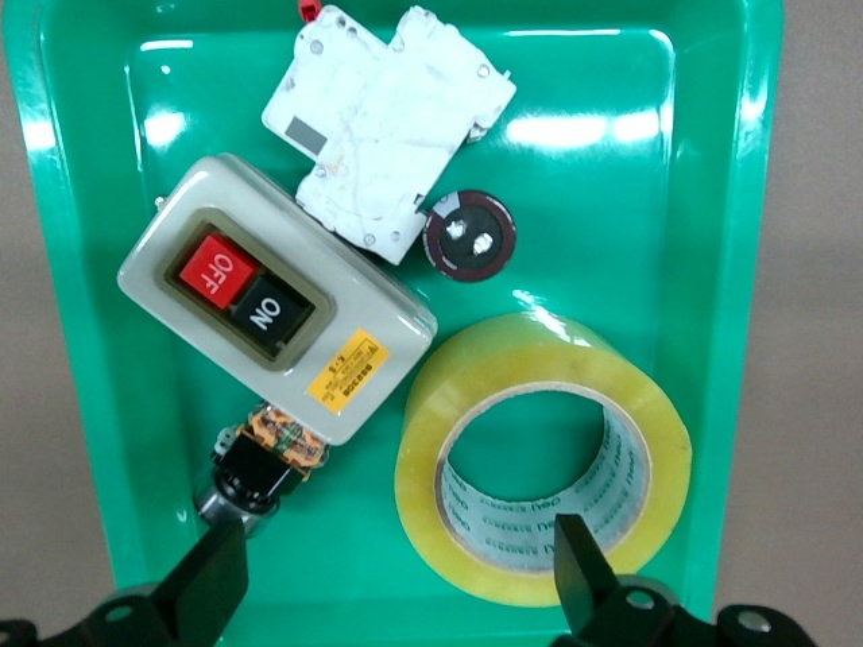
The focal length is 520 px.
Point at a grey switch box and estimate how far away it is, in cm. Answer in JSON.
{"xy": [277, 314], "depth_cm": 17.2}
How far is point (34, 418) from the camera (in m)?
0.237
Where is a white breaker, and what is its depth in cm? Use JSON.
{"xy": [387, 128], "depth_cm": 17.6}
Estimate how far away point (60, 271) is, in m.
0.190
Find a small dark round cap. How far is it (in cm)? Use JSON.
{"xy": [468, 239], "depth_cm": 17.1}
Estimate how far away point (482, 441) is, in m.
0.245
